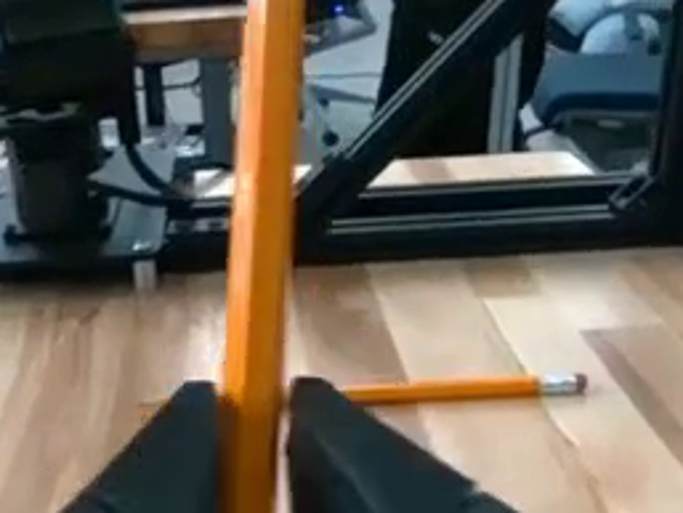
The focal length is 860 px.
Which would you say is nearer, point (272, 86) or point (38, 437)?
point (272, 86)

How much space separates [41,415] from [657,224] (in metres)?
0.358

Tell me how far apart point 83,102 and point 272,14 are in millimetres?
395

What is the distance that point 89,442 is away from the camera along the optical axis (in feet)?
1.140

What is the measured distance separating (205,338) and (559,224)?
0.218 m

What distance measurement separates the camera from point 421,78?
47.6 centimetres

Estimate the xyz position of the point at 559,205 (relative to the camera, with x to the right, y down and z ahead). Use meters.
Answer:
(0.130, -0.031, 0.563)

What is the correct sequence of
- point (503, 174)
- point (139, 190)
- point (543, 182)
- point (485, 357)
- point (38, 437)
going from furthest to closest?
point (503, 174)
point (543, 182)
point (139, 190)
point (485, 357)
point (38, 437)

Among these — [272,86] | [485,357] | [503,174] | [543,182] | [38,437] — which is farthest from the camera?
[503,174]

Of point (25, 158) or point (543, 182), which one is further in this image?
point (543, 182)

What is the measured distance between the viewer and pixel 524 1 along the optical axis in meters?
0.461

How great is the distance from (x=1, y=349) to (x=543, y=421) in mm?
258

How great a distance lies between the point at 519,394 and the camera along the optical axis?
38.7 cm

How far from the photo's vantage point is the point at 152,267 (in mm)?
475

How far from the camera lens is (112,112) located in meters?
0.486

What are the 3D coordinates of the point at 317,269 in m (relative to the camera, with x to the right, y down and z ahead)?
(-0.016, 0.008, 0.500)

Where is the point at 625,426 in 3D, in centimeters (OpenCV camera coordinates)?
(11.1, 6.9, 36.8)

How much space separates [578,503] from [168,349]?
0.198 m

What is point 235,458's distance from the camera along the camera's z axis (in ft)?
0.317

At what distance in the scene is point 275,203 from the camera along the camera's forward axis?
0.102 m

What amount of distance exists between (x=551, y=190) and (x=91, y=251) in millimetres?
282

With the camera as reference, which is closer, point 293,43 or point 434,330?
point 293,43

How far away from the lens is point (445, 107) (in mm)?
478
